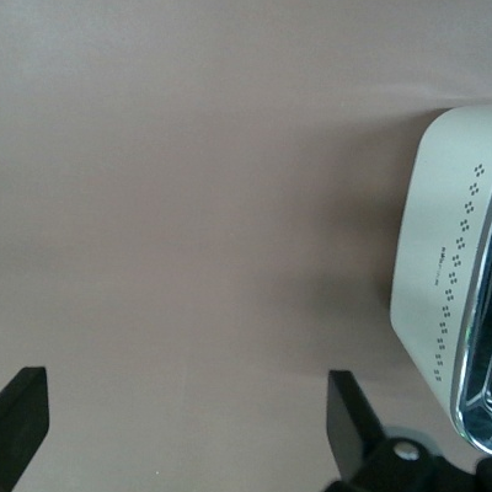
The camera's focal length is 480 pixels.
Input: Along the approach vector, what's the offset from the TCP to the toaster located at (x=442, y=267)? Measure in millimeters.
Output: 201 millimeters
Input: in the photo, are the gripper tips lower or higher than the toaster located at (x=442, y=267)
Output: lower
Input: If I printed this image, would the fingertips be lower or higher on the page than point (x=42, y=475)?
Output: higher
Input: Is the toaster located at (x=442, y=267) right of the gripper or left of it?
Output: right
